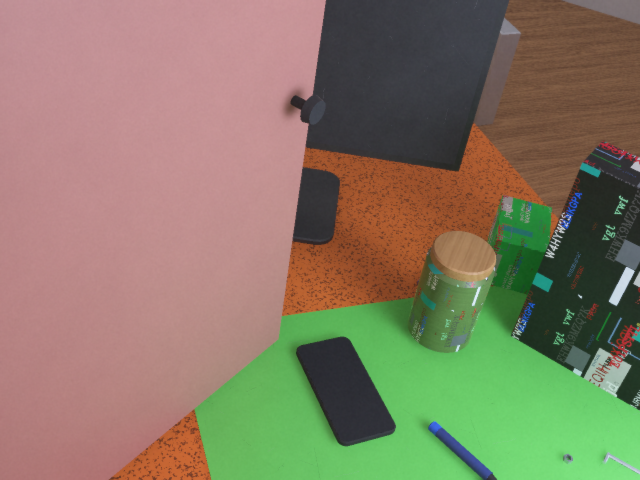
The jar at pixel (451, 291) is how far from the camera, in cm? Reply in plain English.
Roughly 96.2 cm.
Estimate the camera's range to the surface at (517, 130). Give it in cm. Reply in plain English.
Around 277.3 cm.
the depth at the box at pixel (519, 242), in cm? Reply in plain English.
About 109.5 cm from the camera.
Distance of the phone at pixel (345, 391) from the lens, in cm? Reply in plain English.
I'd say 96.1 cm.
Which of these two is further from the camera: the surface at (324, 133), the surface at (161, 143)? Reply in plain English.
The surface at (324, 133) lies farther out.
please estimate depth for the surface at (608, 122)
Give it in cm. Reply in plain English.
Maybe 289.0 cm.
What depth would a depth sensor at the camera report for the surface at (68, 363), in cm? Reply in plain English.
68.5 cm, roughly.
